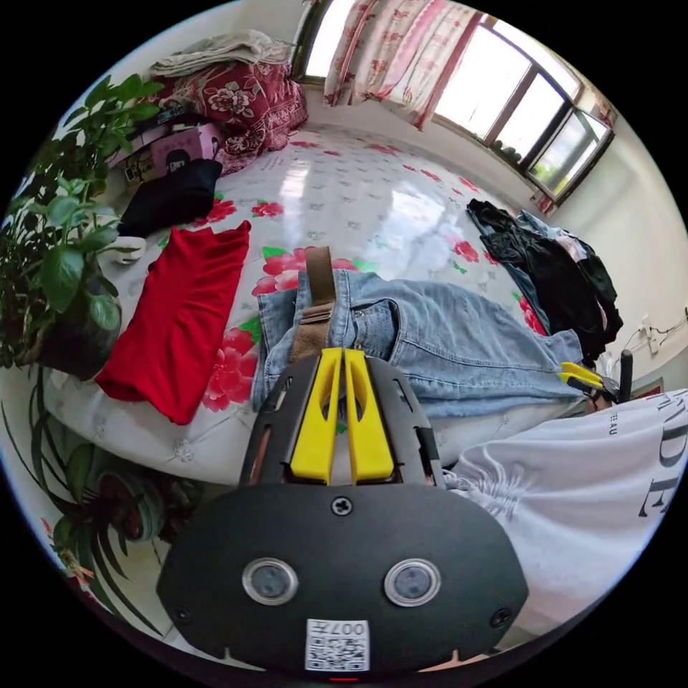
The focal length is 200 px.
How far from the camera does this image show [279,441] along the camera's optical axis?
68 mm

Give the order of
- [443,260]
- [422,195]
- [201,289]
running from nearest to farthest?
[201,289]
[443,260]
[422,195]

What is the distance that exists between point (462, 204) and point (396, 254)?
72.5cm

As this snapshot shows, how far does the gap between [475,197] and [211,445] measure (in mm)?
1586

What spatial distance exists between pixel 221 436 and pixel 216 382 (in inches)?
2.70

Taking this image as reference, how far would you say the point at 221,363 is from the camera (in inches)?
9.44

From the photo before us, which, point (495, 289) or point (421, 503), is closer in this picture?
point (421, 503)

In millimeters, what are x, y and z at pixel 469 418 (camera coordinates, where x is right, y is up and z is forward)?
(208, -116, 289)

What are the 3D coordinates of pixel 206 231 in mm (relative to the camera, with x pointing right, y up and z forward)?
(-262, 222, 287)

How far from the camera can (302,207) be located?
403 millimetres

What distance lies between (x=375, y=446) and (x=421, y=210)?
2.399 ft

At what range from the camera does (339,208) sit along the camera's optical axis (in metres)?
0.434

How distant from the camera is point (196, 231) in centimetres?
28.2

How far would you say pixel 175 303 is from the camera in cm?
23.2

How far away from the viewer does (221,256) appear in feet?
0.907

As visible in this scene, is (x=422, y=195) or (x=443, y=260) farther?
(x=422, y=195)

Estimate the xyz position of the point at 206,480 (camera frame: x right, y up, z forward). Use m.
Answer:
(-0.180, -0.170, 0.189)

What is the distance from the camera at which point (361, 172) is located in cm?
58.4

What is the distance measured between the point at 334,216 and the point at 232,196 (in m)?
0.278

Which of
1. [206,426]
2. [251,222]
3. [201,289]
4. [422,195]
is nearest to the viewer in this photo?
[206,426]

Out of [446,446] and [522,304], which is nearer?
[446,446]

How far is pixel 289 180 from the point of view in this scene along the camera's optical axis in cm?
45.3

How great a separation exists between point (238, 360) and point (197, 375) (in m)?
0.058
